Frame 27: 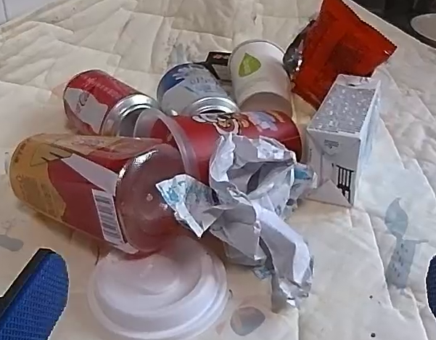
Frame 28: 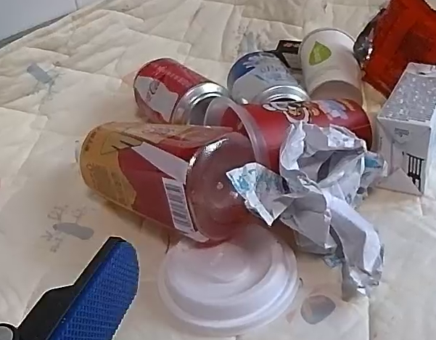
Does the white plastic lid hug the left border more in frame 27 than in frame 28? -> Yes.
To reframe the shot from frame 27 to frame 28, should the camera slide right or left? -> Left.
